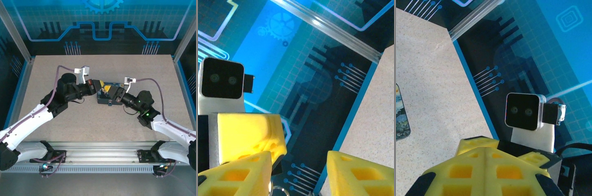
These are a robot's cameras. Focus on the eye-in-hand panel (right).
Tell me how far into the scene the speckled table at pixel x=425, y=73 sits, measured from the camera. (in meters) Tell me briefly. The speckled table at pixel x=425, y=73 has a depth from the camera of 0.536 m.
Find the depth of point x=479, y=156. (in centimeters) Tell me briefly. The estimated depth of point x=479, y=156 from the camera is 7.7 cm.
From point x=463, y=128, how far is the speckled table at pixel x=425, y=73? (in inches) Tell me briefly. The estimated distance from the speckled table at pixel x=425, y=73 to point x=463, y=128 is 9.3 in.
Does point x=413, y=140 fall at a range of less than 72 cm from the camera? yes
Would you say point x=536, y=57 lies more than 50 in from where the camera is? no
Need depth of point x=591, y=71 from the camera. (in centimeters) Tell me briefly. Seen from the camera, point x=591, y=71 lies at a depth of 59.8 cm.
